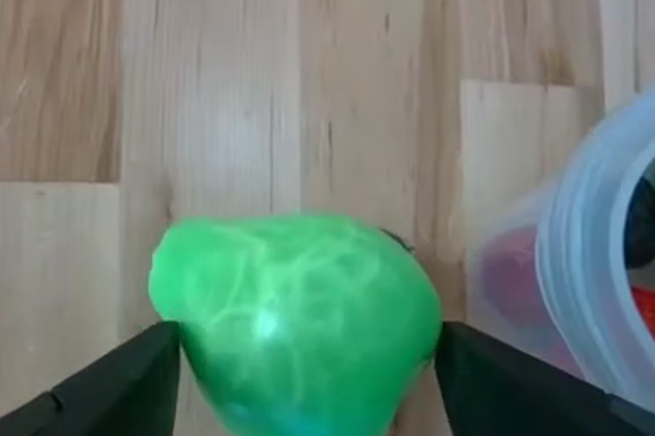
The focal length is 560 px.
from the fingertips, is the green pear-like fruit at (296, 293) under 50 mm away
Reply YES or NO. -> YES
